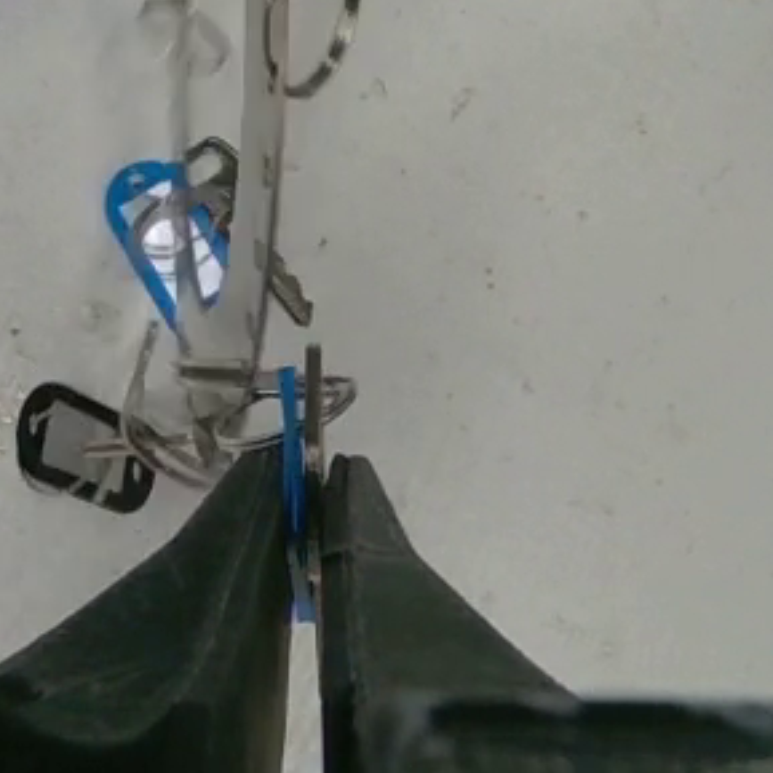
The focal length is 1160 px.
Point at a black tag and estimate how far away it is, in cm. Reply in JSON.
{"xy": [62, 421], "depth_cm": 27.6}
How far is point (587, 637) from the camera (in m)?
0.30
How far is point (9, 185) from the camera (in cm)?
28.0
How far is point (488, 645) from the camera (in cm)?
8.5
